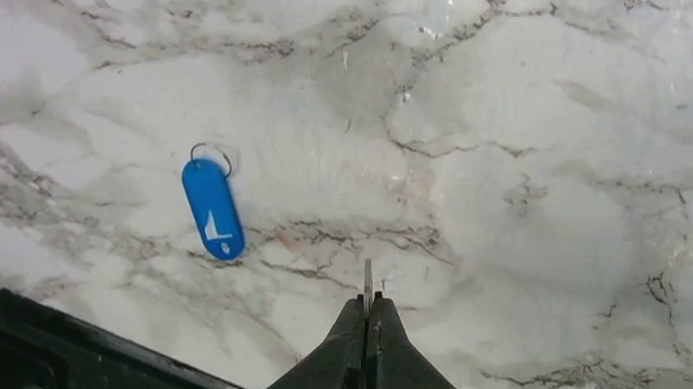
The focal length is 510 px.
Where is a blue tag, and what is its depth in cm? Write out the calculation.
Position in the image: (209, 195)
Endpoints: (197, 158), (229, 259)
Size in pixels = sqrt((229 - 197)^2 + (259 - 158)^2) = 106 px
Actual size: about 4.8 cm
Depth = focal length * actual size / size in pixels = 510 * 4.8 / 106 = 23.1 cm
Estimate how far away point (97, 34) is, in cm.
22.4
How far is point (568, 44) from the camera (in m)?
0.174
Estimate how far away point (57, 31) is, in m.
0.230
